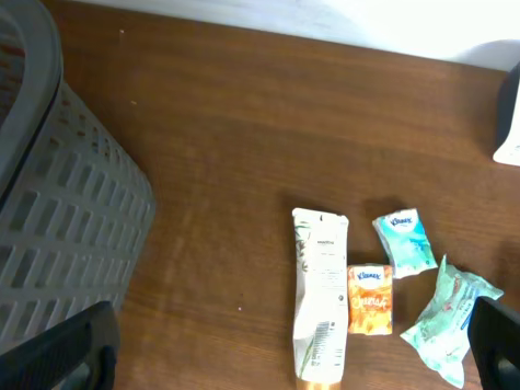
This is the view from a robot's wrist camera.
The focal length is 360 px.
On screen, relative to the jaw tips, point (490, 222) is higher.
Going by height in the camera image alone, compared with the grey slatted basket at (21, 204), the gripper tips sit lower.
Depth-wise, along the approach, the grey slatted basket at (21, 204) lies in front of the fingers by 117 millimeters.
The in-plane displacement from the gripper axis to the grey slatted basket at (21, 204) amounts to 166 millimeters left and 27 millimeters down.
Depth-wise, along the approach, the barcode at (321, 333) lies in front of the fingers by 203 millimeters.
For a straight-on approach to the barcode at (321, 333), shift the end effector 27 millimeters right and 228 millimeters down.
